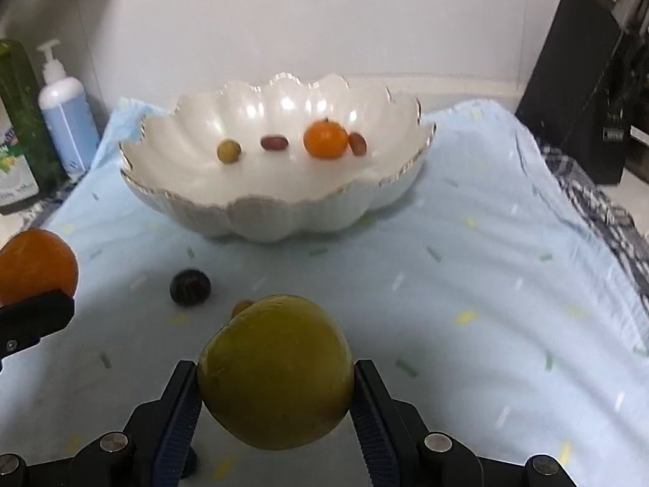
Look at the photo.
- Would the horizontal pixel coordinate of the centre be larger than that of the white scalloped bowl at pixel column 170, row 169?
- Yes
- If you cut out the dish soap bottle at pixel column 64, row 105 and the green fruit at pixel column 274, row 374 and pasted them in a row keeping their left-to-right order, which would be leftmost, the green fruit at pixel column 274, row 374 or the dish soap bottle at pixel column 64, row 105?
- The dish soap bottle
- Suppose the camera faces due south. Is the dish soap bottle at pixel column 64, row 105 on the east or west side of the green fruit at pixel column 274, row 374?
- East
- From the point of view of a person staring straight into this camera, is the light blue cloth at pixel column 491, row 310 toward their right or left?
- Left
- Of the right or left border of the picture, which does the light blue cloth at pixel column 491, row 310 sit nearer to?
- Right
